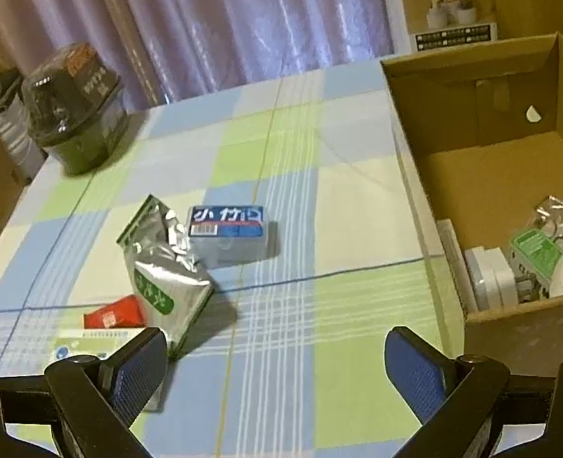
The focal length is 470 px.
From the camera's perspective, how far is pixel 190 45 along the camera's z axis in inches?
61.40

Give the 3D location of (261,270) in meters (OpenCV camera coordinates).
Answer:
(-0.020, 0.041, 0.473)

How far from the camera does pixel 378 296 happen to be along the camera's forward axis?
1.355 ft

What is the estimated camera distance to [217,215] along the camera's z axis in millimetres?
486

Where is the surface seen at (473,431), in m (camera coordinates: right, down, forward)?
(0.031, 0.032, 0.067)

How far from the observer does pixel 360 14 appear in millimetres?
1483

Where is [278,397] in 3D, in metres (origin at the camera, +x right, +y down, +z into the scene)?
(-0.002, 0.133, 0.363)

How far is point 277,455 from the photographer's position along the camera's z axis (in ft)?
1.06

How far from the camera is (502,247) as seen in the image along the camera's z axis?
409mm

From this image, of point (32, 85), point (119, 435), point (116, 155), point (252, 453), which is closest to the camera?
point (119, 435)

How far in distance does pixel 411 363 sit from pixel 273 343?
305mm

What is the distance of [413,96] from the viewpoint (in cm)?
48.5

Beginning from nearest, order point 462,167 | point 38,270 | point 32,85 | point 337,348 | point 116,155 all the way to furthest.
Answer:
point 337,348 < point 462,167 < point 38,270 < point 32,85 < point 116,155

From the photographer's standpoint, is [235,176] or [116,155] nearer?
[235,176]

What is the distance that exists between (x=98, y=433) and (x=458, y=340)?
233 mm

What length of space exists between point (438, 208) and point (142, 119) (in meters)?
0.56

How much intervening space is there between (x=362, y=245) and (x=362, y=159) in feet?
0.47

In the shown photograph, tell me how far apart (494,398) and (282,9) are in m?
1.61

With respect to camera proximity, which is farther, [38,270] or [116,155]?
[116,155]

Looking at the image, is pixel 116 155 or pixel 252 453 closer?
pixel 252 453

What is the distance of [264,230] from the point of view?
0.47 m

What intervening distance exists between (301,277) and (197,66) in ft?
4.45

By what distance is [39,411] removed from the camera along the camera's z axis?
80 millimetres
